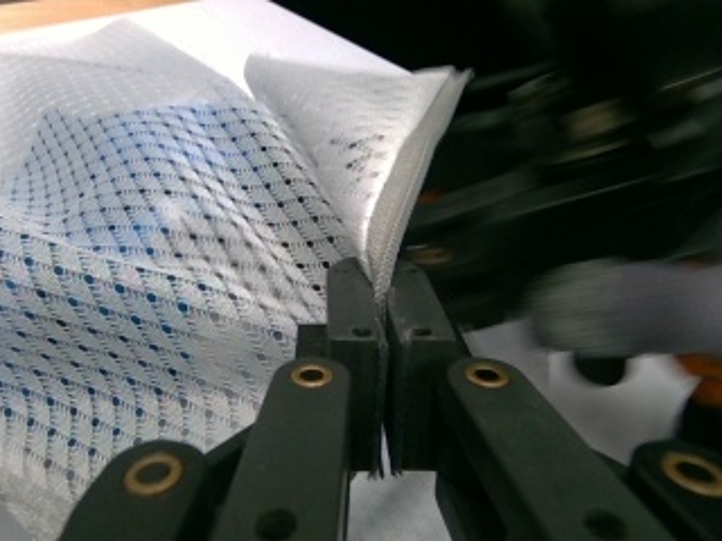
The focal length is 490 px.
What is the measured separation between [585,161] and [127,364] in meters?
0.136

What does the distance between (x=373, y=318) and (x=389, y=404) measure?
0.049 ft

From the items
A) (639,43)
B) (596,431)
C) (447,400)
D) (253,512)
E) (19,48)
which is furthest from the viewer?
(19,48)

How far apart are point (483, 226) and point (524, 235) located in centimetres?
2.1

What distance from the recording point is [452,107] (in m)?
0.165

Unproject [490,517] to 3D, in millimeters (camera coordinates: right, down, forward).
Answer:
(16, 31, 63)

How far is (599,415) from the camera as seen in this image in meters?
0.210

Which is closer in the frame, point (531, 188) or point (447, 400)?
point (447, 400)

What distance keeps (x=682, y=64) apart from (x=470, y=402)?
93 millimetres

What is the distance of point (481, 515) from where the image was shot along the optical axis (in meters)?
0.065

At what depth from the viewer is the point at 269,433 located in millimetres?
60

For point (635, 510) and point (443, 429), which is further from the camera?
point (443, 429)

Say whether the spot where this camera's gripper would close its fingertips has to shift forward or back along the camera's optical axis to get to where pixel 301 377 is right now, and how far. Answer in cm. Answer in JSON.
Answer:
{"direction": "back", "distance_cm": 4.1}

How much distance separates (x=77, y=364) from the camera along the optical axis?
0.138 metres

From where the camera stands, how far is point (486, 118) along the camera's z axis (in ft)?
0.525

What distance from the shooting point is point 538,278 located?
133 mm

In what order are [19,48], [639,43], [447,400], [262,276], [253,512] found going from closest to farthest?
[253,512] < [447,400] < [639,43] < [262,276] < [19,48]

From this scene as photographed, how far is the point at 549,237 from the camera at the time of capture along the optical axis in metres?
0.125

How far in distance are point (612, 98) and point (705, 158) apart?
0.024 metres

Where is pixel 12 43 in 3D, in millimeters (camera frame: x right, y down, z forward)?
(-238, -155, 314)

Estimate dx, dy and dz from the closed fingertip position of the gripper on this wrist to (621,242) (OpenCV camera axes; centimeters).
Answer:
(6.4, -1.4, 1.2)

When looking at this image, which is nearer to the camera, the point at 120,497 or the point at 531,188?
the point at 120,497

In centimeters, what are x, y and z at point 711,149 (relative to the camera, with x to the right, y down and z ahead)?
(7.4, -2.6, 11.0)

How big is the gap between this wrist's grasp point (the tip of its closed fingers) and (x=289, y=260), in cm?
4.1

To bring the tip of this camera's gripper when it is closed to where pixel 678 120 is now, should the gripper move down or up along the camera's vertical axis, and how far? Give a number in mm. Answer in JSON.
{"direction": "up", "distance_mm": 41}

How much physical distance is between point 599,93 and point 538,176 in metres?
0.023

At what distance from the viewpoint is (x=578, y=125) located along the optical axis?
0.427 feet
